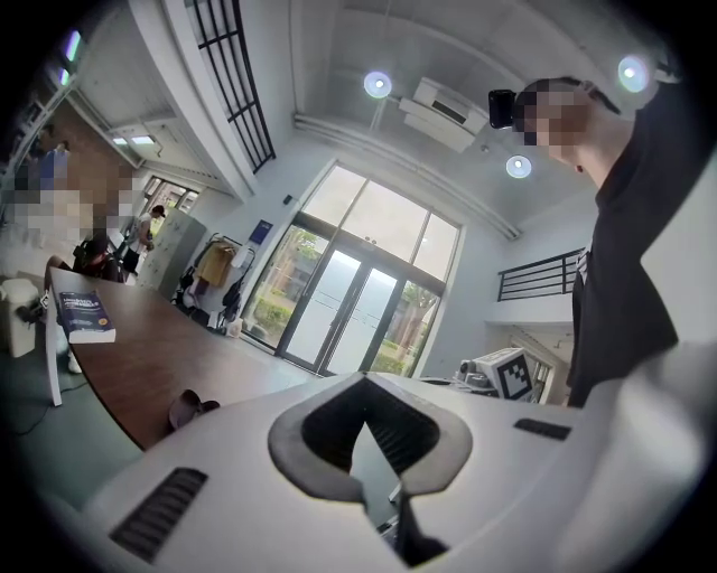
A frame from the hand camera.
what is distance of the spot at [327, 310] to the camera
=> approx. 313.2cm
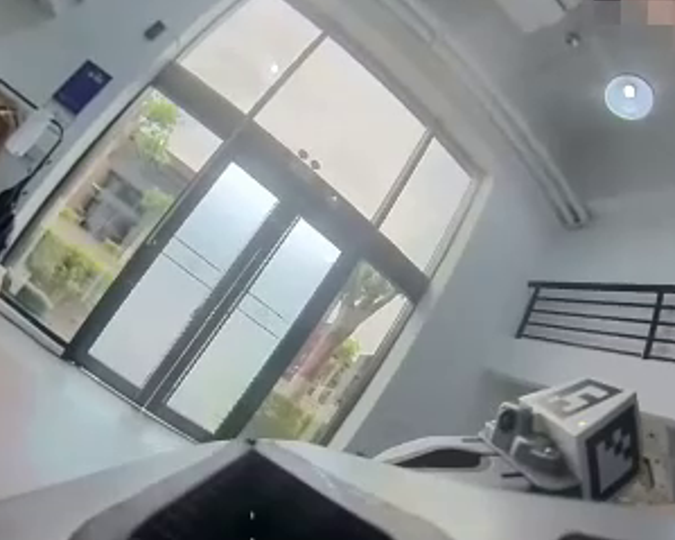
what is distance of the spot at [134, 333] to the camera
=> approx. 253.6cm
